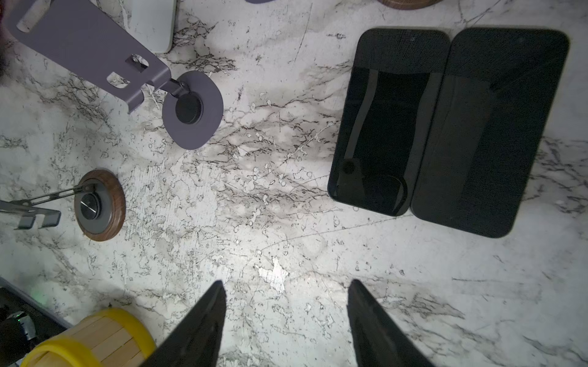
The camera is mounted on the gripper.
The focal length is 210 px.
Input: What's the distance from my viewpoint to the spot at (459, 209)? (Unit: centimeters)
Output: Roughly 16.6 cm.
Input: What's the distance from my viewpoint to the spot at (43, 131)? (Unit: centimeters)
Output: Roughly 32.8 cm.
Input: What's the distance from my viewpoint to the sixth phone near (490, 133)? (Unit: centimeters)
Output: Roughly 15.8 cm.
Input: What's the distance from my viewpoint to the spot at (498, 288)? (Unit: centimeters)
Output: Roughly 16.5 cm.
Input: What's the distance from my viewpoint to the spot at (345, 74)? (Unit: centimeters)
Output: Roughly 19.6 cm.
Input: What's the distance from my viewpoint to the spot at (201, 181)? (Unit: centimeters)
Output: Roughly 24.3 cm.
